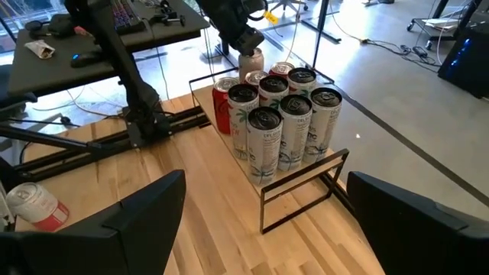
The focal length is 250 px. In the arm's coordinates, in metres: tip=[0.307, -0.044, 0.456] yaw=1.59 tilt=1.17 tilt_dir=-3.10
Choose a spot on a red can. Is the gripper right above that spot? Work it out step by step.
Red can: at (219, 94)
Spot straight below the gripper: below the image
Error right in the image ≈ -0.082 m
Error up in the image ≈ 0.366 m
Image right, in the arm's axes = (cos(yaw), sin(yaw)) = (cos(1.59), sin(1.59)) = (-0.019, 1.000)
Image up, in the arm's axes = (-sin(yaw), cos(yaw)) = (-1.000, -0.019)
Move = error right * image right + error up * image up = -0.082 * (-0.019, 1.000) + 0.366 * (-1.000, -0.019) = (-0.364, -0.089) m
New position = tip + move = (0.307, -0.044) + (-0.364, -0.089) = (-0.057, -0.133) m
Distance to move = sqrt((-0.364)^2 + (-0.089)^2) = 0.375 m
Lined up (within 0.02 m)? 0.375 >= 0.02, so no
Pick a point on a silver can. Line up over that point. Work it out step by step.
Silver can: at (273, 84)
Spot straight below the gripper: below the image
Error right in the image ≈ 0.026 m
Error up in the image ≈ 0.337 m
Image right, in the arm's axes = (cos(yaw), sin(yaw)) = (cos(1.59), sin(1.59)) = (-0.019, 1.000)
Image up, in the arm's axes = (-sin(yaw), cos(yaw)) = (-1.000, -0.019)
Move = error right * image right + error up * image up = 0.026 * (-0.019, 1.000) + 0.337 * (-1.000, -0.019) = (-0.337, 0.020) m
New position = tip + move = (0.307, -0.044) + (-0.337, 0.020) = (-0.030, -0.024) m
Distance to move = sqrt((-0.337)^2 + 0.020^2) = 0.338 m
Lined up before moving (within 0.02 m)? 0.338 >= 0.02, so no
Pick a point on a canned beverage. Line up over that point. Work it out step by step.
Canned beverage: at (296, 105)
Spot straight below the gripper: below the image
Error right in the image ≈ 0.059 m
Error up in the image ≈ 0.271 m
Image right, in the arm's axes = (cos(yaw), sin(yaw)) = (cos(1.59), sin(1.59)) = (-0.019, 1.000)
Image up, in the arm's axes = (-sin(yaw), cos(yaw)) = (-1.000, -0.019)
Move = error right * image right + error up * image up = 0.059 * (-0.019, 1.000) + 0.271 * (-1.000, -0.019) = (-0.272, 0.054) m
New position = tip + move = (0.307, -0.044) + (-0.272, 0.054) = (0.035, 0.010) m
Distance to move = sqrt((-0.272)^2 + 0.054^2) = 0.277 m
Lined up before moving (within 0.02 m)? 0.277 >= 0.02, so no
